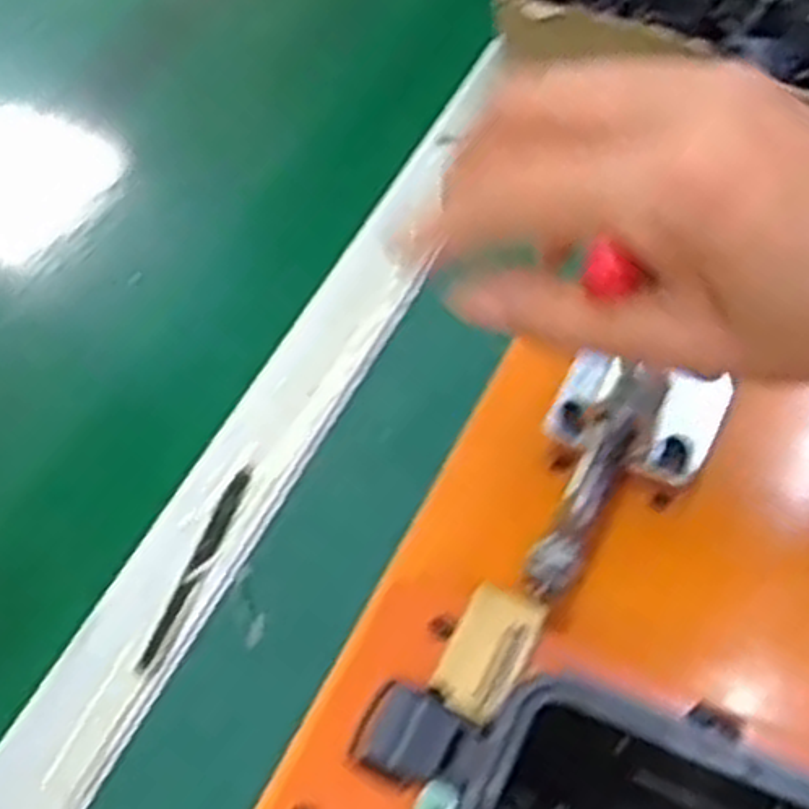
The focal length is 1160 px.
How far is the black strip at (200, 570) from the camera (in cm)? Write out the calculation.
Opposite edges: (249, 465), (143, 675)
Actual span ≈ 9.2 cm
Span in pixels = √((249 − 143)² + (675 − 465)²) = 235 px
Depth = focal length × actual span / span in pixels = 1160 × 9.2 / 235 = 45.4 cm
